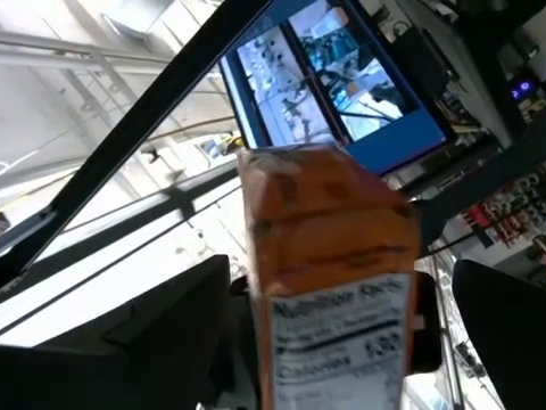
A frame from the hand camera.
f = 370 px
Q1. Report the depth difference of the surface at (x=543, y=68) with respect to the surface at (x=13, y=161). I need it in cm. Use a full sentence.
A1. With the surface at (x=13, y=161) set to zero depth, the surface at (x=543, y=68) sits at 82.2 cm.

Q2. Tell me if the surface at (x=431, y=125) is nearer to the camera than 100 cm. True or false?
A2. True.

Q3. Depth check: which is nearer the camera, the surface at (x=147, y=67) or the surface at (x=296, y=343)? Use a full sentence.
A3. Of the surface at (x=147, y=67) and the surface at (x=296, y=343), nearest the camera position is the surface at (x=296, y=343).

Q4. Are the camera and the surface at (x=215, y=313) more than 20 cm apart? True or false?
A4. False.

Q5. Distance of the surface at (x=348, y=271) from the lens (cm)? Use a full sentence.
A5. The surface at (x=348, y=271) appears at a camera distance of 8.5 cm.

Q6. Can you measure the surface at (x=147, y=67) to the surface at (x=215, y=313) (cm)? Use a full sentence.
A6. From the surface at (x=147, y=67) to the surface at (x=215, y=313) it is 369.2 cm.

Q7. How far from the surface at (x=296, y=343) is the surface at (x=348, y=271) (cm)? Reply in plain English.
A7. Straight-line distance, the surface at (x=348, y=271) to the surface at (x=296, y=343): 2.2 cm.

